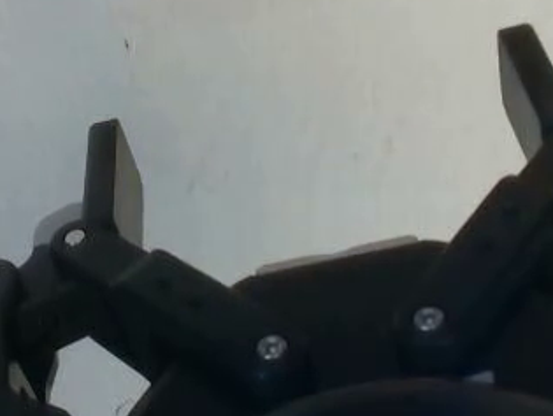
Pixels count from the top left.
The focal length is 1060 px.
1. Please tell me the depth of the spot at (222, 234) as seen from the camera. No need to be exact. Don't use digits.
Five hundred fifty-seven millimetres
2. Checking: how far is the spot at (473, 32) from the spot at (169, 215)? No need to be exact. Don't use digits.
One hundred seventy-three millimetres
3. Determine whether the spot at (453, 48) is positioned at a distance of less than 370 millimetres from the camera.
No
